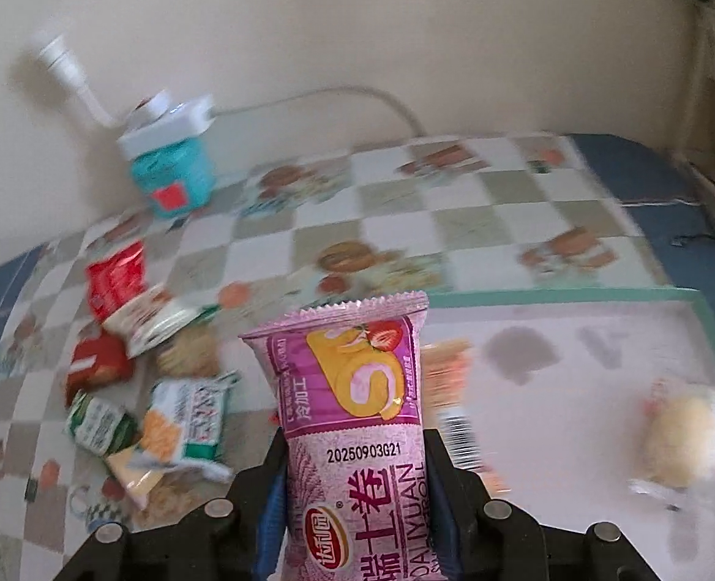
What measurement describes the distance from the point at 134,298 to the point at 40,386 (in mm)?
162

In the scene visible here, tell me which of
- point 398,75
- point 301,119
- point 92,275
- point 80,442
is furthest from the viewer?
point 301,119

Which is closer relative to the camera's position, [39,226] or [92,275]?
[92,275]

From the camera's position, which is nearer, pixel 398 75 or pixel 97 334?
pixel 97 334

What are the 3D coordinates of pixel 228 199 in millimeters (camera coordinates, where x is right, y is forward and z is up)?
(-156, 432, 114)

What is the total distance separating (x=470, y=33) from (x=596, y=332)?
1.191ft

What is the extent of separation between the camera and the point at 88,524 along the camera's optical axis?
191 millimetres

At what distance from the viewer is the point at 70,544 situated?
0.178m

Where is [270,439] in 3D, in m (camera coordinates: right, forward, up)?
(-0.057, 0.229, -0.097)

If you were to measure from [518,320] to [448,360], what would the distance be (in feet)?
0.279

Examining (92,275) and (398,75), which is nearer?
(92,275)

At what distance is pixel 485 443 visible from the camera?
0.207m

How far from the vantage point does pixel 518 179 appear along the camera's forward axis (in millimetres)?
380

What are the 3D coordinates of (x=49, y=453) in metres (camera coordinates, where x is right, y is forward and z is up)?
(-0.283, 0.233, -0.137)

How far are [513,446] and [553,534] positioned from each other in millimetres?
155

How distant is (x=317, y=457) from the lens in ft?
0.291

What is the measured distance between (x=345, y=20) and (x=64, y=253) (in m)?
0.495

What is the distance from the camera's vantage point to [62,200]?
1.456ft

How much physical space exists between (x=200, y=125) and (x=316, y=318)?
0.355 m

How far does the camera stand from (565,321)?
0.836 ft

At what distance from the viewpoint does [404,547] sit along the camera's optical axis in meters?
0.078

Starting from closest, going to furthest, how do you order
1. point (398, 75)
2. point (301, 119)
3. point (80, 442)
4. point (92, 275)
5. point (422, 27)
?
point (80, 442) → point (92, 275) → point (422, 27) → point (398, 75) → point (301, 119)

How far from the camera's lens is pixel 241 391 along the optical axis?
0.840 feet
